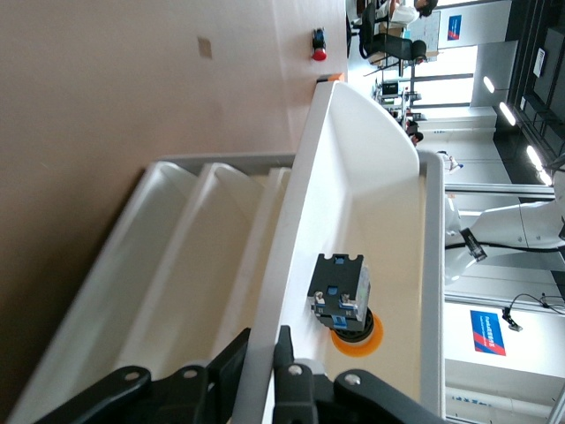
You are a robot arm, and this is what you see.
camera depth of the spot at (298,363): 123 millimetres.
nearer the camera, the spot at (238,296) or the spot at (441,272): The spot at (441,272).
the spot at (333,44) camera distance: 1108 millimetres.
more remote of the spot at (211,329) and the spot at (506,237): The spot at (506,237).
the spot at (92,139) depth estimate: 294 millimetres.
